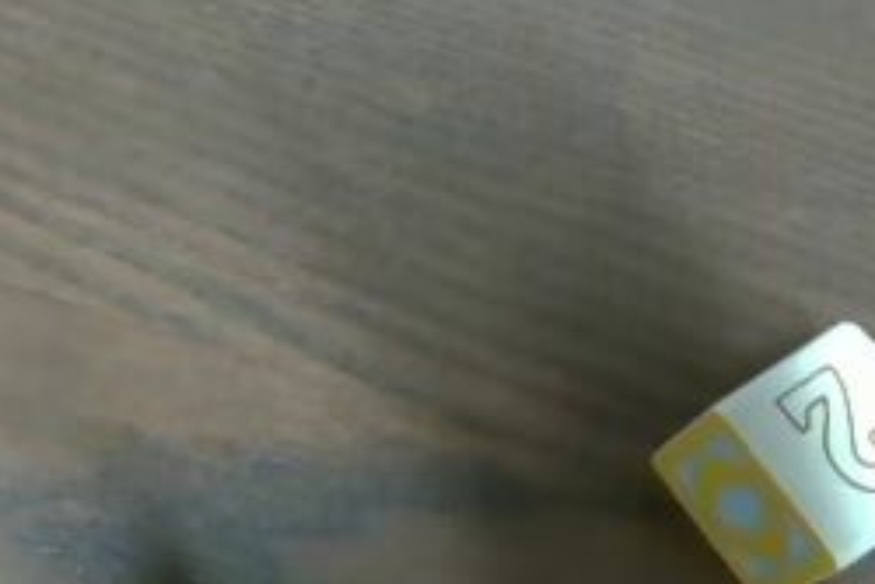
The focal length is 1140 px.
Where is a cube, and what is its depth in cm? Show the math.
Pixel: (820, 456)
Edges: (754, 381), (873, 545)
Apparent size = sqrt((873 - 754)**2 + (545 - 381)**2) = 203 px
Real size ~ 2.9 cm
Depth = focal length * real size / apparent size = 1140 * 2.9 / 203 = 16.3 cm
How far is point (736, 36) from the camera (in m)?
0.247
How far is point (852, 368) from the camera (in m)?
0.177
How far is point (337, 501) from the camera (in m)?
0.197
